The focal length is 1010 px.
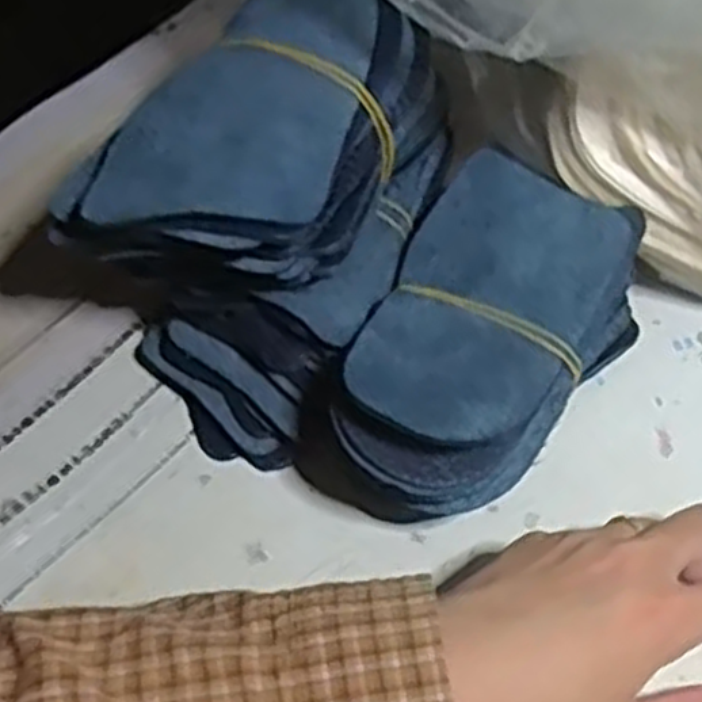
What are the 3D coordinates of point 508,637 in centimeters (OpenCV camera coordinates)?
(4.8, 8.8, 29.9)

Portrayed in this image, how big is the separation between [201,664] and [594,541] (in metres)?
0.133

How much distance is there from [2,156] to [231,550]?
0.817ft

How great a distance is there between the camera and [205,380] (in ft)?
1.357

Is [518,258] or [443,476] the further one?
[518,258]

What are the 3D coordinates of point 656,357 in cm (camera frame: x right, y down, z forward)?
(13.1, 0.3, 42.7)

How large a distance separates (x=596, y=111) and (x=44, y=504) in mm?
261

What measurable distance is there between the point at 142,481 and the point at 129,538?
0.026 meters

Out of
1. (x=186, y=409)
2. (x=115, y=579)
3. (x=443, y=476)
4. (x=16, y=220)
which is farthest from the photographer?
(x=16, y=220)

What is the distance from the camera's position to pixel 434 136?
1.398 feet

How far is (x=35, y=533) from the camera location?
39.4 centimetres

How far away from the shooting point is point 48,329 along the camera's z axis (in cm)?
45.4

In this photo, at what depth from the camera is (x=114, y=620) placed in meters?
0.324

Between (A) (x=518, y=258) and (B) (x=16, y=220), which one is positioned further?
(B) (x=16, y=220)

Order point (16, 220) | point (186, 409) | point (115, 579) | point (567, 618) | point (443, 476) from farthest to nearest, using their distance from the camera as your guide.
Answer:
1. point (16, 220)
2. point (186, 409)
3. point (115, 579)
4. point (443, 476)
5. point (567, 618)

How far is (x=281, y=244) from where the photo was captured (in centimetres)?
34.7

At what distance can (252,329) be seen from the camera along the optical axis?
0.399 m

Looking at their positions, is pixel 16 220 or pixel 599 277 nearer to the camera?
pixel 599 277

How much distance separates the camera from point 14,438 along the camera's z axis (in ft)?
1.391

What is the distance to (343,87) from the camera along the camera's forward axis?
0.377 meters

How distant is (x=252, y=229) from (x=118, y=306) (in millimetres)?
137

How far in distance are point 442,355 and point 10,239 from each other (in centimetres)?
23.6

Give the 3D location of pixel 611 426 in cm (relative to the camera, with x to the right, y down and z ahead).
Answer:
(10.8, 3.1, 41.0)
